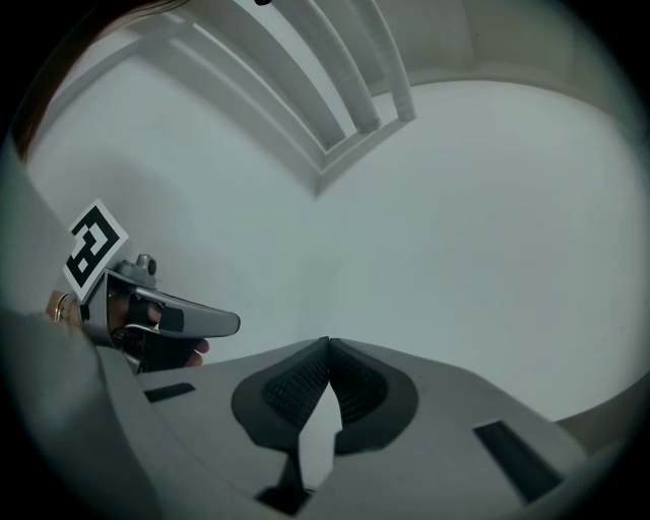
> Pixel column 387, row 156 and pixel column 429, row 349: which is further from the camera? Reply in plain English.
Pixel column 387, row 156 is deeper.
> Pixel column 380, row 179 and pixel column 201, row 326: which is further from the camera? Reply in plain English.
Looks like pixel column 380, row 179.
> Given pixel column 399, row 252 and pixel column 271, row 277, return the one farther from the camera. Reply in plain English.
That would be pixel column 271, row 277.
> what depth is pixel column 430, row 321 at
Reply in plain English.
0.400 m.
